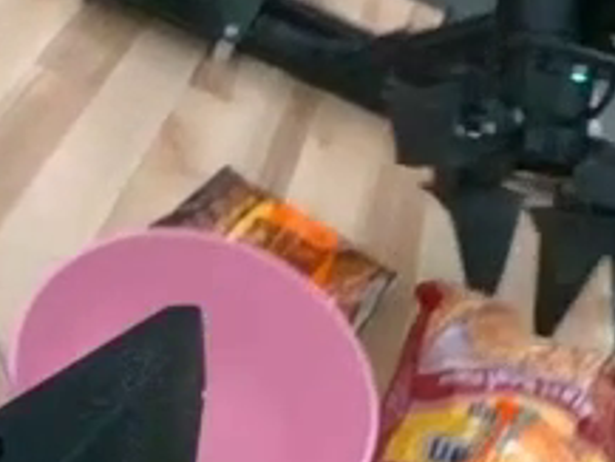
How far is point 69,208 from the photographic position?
50.2 centimetres

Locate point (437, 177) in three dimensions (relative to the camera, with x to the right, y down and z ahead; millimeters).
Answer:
(75, -31, 523)

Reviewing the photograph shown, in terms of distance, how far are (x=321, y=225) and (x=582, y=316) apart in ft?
0.62

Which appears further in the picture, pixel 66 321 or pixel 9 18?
pixel 9 18

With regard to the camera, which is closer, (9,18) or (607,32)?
(607,32)

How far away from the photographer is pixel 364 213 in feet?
1.92

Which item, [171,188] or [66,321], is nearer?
[66,321]

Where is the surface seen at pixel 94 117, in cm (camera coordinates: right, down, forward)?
(-12.7, -6.9, 55.9)

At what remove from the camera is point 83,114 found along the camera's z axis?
55.7 cm

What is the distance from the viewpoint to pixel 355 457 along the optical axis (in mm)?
376

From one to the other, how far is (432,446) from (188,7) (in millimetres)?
347

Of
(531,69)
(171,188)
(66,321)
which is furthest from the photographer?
(171,188)

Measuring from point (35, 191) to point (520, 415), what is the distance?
278 mm

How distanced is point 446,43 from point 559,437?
0.993 ft

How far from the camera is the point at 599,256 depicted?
46.2cm

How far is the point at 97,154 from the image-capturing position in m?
0.54

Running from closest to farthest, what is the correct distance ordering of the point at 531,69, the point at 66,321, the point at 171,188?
the point at 66,321
the point at 531,69
the point at 171,188

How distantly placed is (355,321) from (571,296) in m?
0.12

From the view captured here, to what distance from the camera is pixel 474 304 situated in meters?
0.49

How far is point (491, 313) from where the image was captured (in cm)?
48.9

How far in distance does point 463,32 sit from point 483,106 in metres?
0.21

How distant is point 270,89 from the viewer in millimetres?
640

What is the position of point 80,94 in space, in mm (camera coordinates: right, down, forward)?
(-138, -84, 569)
